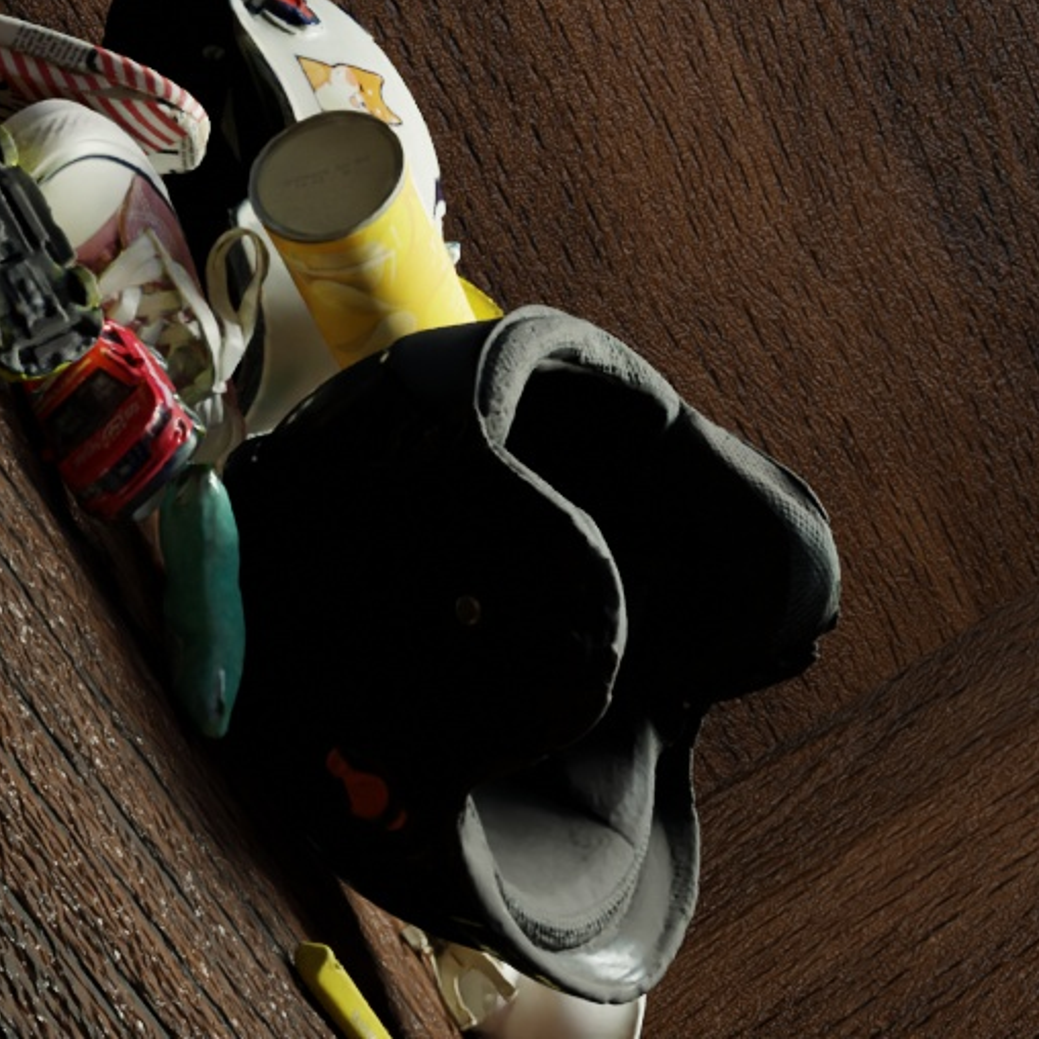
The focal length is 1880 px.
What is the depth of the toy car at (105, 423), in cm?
69.0
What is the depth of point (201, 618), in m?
0.652
